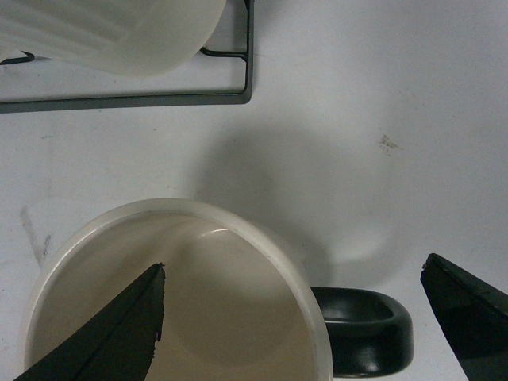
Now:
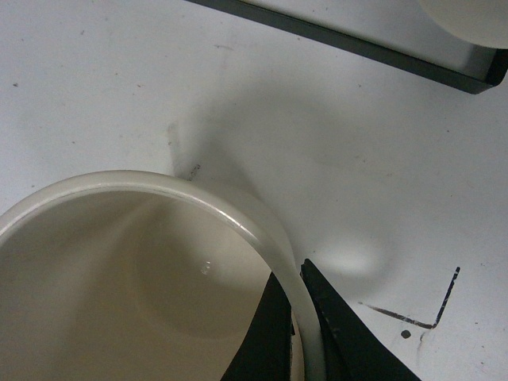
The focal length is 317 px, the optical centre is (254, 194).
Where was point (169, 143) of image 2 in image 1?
[25, 225]
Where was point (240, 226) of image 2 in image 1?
moved
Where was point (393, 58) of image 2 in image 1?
[171, 99]
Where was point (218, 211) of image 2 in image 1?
moved
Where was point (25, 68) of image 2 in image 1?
out of view
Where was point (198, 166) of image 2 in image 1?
[50, 236]
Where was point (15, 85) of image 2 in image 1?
out of view
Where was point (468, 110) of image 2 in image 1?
[246, 118]
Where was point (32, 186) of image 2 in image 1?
out of view
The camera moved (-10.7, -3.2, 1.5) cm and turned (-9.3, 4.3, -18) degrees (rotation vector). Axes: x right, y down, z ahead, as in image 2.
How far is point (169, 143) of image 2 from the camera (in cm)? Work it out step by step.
Same point in image 1: (25, 225)
Lens distortion: small
Without the rotation = (25, 225) rotated by (9.3, -4.3, 18) degrees = (-7, 93)
Disparity in x = -7 - 169 = -176 px
Pixels from centre = -7 - 254 = -261 px
Depth = (focal length * move right - pixels from centre * move ahead) / disparity = (317 * (-10.7) - (-261) * 1.5) / (-176) = (-3391.9 - (-391.5)) / (-176) = -3000.4 / (-176) = 17.0 cm
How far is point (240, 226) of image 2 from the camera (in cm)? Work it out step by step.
Same point in image 1: it moved, so can't triangulate
Estimated depth ~ 7.3 cm
